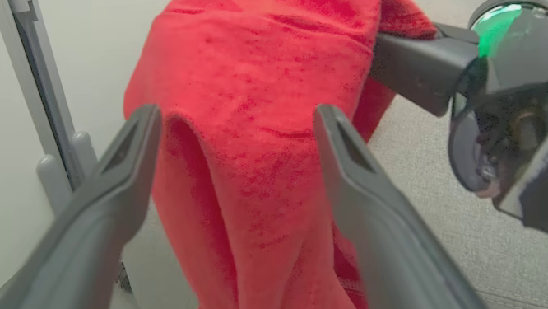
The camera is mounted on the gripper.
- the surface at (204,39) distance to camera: 132 mm.
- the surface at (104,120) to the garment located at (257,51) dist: 748 mm.
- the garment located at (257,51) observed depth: 131 mm.
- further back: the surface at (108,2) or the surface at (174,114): The surface at (108,2).
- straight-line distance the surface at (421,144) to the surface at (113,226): 424 mm.
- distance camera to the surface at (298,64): 131 mm.
